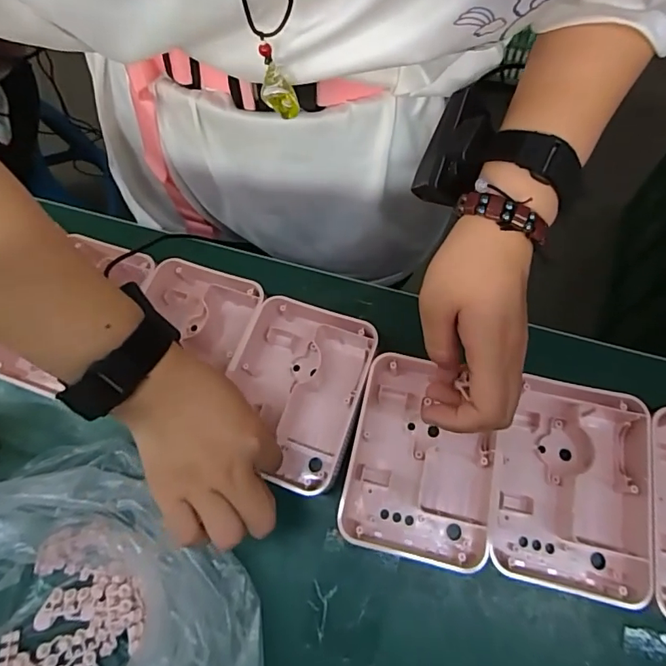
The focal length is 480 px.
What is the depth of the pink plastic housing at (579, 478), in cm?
33.3
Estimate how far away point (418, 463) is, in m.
0.331
